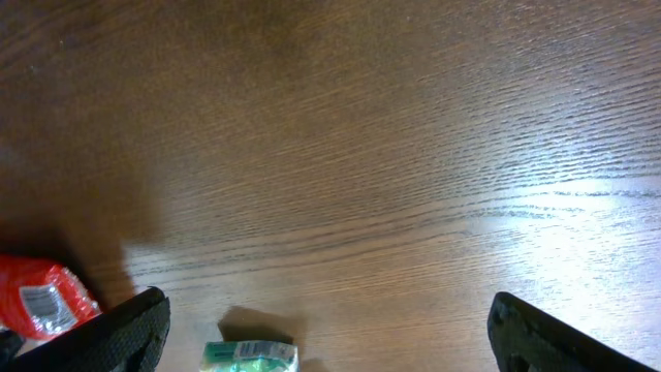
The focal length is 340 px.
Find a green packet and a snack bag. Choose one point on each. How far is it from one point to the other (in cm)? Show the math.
Green packet: pixel (246, 355), depth ≈ 25.3 cm
Snack bag: pixel (49, 305), depth ≈ 24.4 cm
Difference across the image ≈ 14.9 cm
Depth difference = 25.3 − 24.4 = 0.9 cm
Distance = √(difference across the image² + depth difference²) = √(14.9² + 0.9²) = 14.9 cm
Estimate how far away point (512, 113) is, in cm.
16.3
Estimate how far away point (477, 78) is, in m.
0.16
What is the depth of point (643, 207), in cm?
17.6
